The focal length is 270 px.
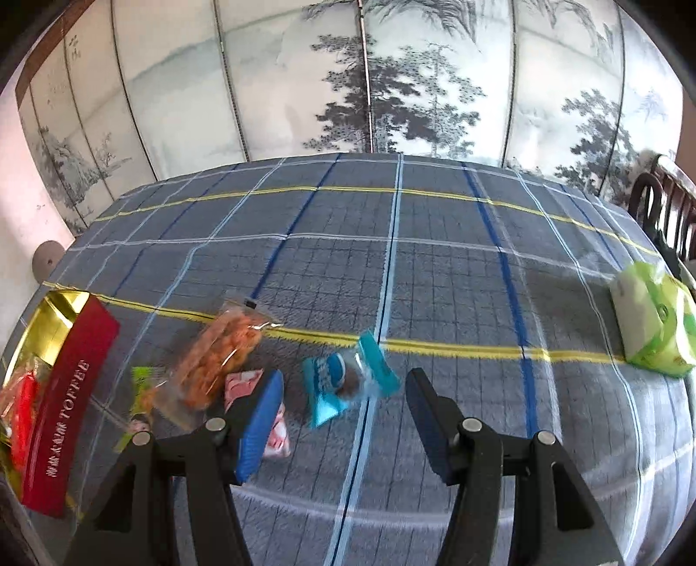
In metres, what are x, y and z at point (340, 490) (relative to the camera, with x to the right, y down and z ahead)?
(-0.001, 0.099, 0.114)

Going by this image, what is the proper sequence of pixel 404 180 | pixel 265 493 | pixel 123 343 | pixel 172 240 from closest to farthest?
pixel 265 493 < pixel 123 343 < pixel 172 240 < pixel 404 180

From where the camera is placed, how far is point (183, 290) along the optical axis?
0.224 meters

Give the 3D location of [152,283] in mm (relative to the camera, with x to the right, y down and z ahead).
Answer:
(-207, -19, 238)

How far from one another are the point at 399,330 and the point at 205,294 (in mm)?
168

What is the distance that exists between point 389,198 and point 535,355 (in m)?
0.230

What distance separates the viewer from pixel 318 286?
0.210 meters

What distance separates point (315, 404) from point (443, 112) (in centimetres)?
90.9

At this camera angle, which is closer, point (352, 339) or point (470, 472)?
point (470, 472)

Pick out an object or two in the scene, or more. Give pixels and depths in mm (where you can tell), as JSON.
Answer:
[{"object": "green packet", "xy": [144, 387], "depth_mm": 150}, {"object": "plaid-covered table", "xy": [435, 270], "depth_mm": 211}, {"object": "pink packet", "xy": [244, 383], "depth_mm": 135}, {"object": "green tissue pack", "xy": [656, 330]}, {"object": "blue wrapped sweet", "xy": [348, 381], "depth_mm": 131}]

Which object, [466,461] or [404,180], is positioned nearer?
[466,461]

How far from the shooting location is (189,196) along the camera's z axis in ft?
1.263

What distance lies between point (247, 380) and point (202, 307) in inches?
4.06

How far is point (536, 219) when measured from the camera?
25.8 centimetres

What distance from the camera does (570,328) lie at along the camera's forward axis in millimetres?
158

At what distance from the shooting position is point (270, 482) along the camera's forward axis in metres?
0.118

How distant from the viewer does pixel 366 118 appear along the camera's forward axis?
0.709 meters

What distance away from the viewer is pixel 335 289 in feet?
0.678
